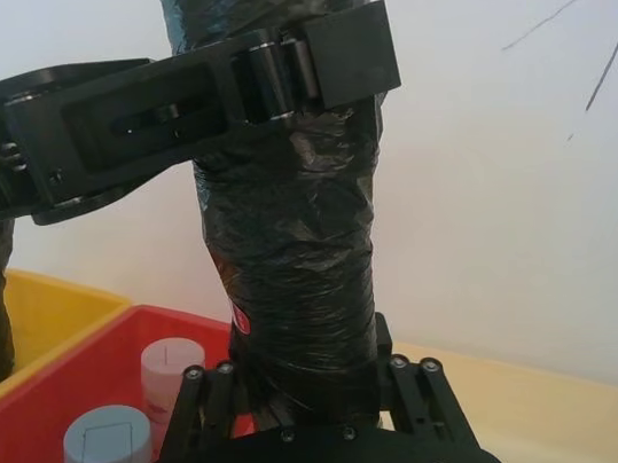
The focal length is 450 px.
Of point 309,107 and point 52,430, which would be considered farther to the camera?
point 52,430

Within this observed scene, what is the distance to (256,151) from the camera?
11.4cm

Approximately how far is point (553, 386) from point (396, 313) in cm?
13.7

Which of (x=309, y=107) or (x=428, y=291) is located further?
(x=428, y=291)

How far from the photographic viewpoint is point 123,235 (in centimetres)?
49.6

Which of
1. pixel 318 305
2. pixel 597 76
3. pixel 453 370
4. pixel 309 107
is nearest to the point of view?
pixel 309 107

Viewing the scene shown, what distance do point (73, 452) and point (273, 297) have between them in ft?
0.626

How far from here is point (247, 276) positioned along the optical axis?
13.3 cm

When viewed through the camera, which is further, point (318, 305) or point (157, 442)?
point (157, 442)

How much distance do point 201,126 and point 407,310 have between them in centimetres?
35.8

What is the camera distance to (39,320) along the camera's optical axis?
46.3 cm

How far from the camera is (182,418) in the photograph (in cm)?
13.1

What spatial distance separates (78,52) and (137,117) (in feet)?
1.393

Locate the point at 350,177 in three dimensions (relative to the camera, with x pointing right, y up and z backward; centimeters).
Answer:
(1.1, 1.5, -12.3)

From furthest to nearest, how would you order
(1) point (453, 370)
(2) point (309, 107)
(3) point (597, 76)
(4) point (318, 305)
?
(1) point (453, 370) → (3) point (597, 76) → (4) point (318, 305) → (2) point (309, 107)

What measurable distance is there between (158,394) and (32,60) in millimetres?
383

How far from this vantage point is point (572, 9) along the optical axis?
30.9 cm

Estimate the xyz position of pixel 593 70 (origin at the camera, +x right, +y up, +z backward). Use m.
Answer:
(0.196, 0.111, -0.319)

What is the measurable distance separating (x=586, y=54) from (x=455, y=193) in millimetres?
129

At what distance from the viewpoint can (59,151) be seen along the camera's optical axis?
8.6 cm

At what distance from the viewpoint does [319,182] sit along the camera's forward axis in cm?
12.0

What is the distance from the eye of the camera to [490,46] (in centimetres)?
33.2

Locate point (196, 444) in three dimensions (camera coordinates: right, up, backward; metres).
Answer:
(-0.032, -0.060, -0.125)
